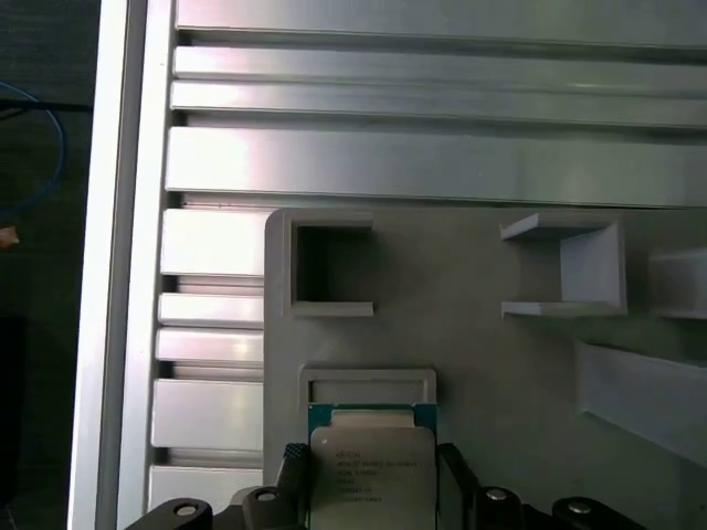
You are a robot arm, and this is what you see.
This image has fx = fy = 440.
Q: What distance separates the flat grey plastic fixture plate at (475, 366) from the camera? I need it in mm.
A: 196
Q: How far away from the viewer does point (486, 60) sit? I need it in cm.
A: 21.0
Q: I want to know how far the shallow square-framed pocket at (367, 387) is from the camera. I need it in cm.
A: 18.4
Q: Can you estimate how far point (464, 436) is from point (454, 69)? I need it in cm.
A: 17.2
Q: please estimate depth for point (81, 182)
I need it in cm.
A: 108.8
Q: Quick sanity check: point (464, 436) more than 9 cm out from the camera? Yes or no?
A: Yes.
